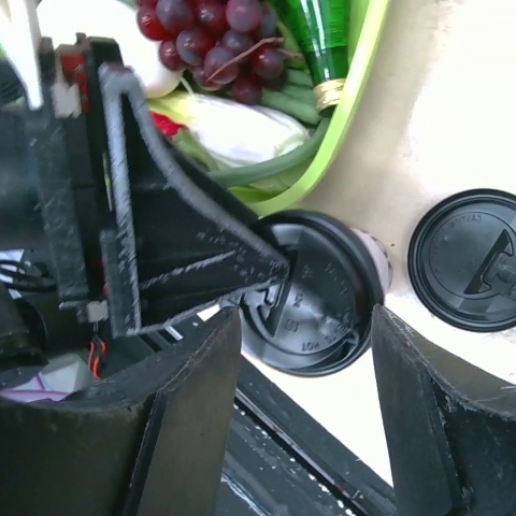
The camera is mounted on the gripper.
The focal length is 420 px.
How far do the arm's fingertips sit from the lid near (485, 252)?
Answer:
About 7.0 in.
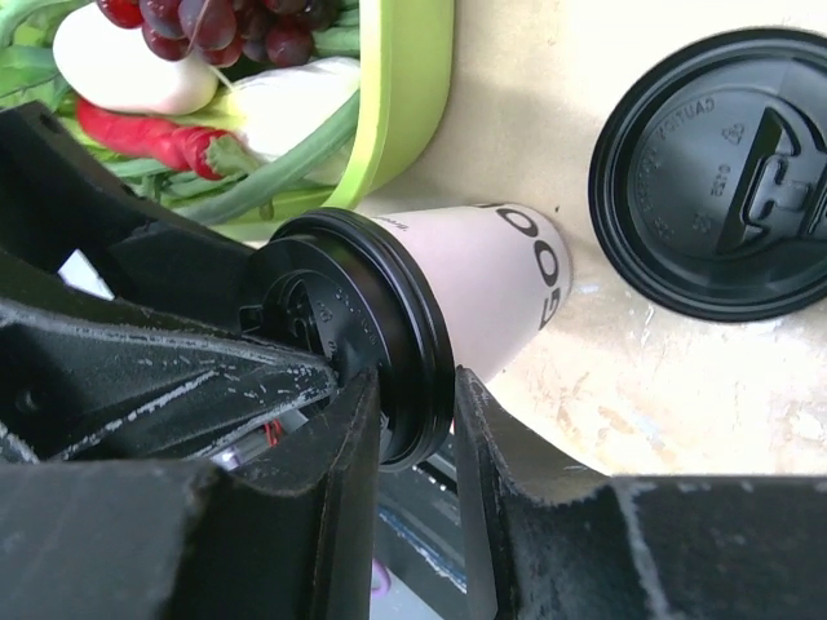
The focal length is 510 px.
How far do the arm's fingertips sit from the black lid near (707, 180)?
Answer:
About 4.9 in.
